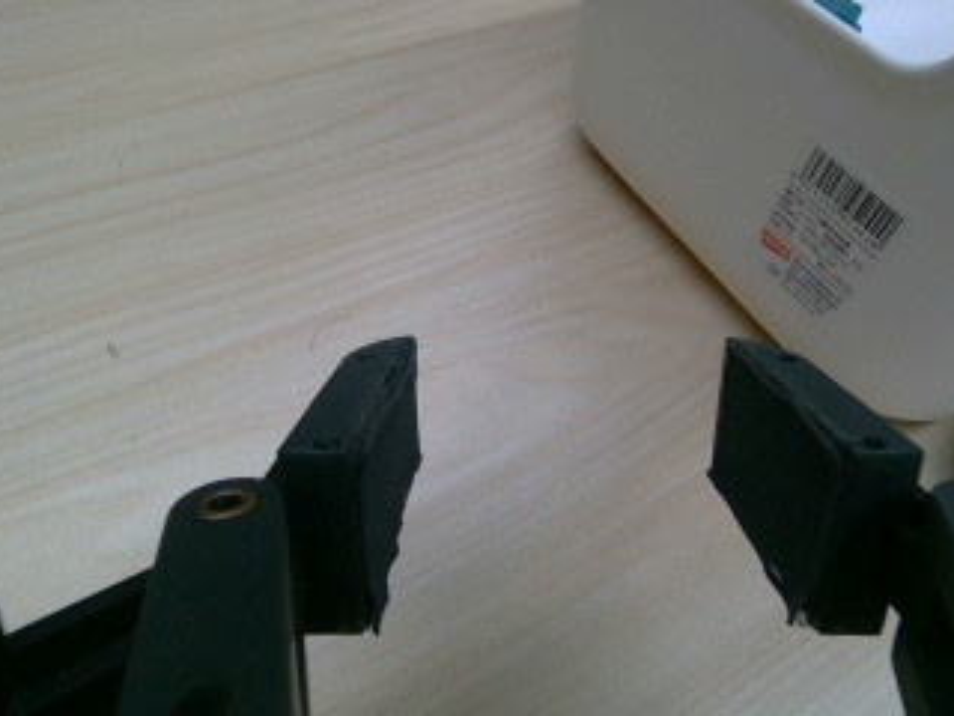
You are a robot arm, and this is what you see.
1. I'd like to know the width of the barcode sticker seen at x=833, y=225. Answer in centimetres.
Looks like 2.6 cm.
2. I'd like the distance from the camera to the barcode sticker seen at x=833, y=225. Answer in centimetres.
Somewhere near 14.2 cm.
